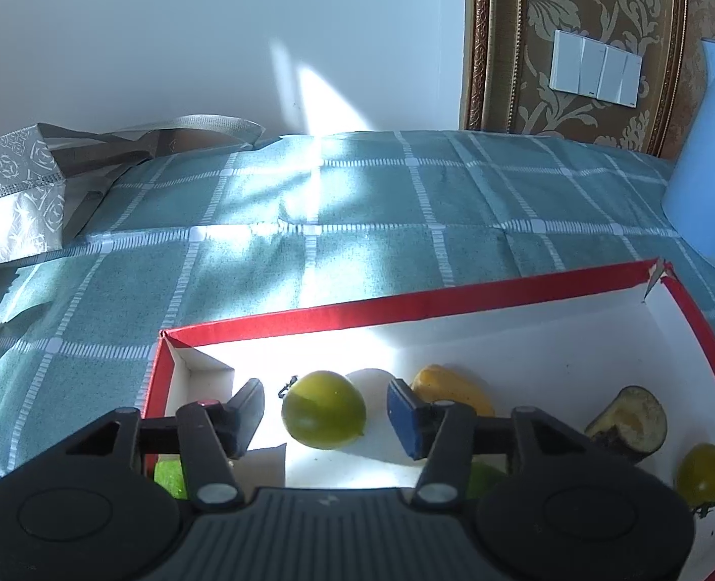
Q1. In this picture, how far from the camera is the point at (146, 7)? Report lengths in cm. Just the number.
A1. 35.7

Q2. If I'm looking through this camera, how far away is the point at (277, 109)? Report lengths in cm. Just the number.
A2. 51.7

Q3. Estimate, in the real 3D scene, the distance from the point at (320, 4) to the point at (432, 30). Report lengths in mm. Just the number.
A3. 156

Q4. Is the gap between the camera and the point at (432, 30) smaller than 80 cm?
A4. Yes.

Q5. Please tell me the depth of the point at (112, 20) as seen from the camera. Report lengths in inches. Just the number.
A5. 14.0

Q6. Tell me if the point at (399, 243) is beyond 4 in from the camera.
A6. Yes.

